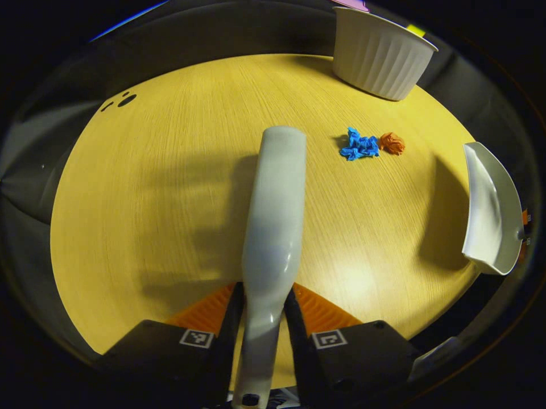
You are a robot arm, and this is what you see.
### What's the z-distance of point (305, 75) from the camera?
25.6 centimetres

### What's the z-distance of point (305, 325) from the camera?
7.5 centimetres

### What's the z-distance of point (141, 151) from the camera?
18.4 centimetres

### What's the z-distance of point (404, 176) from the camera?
18.3 centimetres

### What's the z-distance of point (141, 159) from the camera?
17.9 centimetres

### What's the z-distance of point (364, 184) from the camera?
17.6 centimetres

